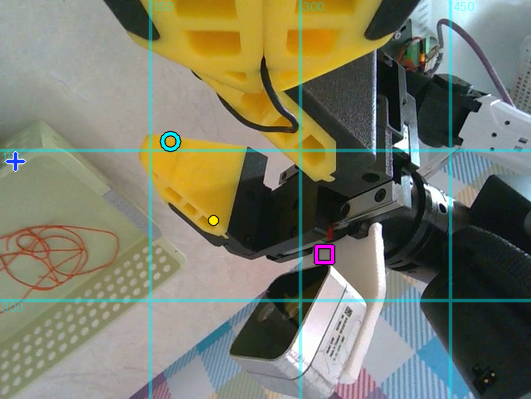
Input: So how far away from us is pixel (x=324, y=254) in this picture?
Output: It's roughly 16.2 cm from the lens.
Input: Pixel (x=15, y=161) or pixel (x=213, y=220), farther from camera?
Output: Probably pixel (x=15, y=161).
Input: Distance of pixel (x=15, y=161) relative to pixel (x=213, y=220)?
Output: roughly 17.5 cm
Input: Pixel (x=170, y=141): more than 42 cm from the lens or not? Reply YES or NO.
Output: NO
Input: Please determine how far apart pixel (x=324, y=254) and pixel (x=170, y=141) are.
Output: Just about 9.8 cm.
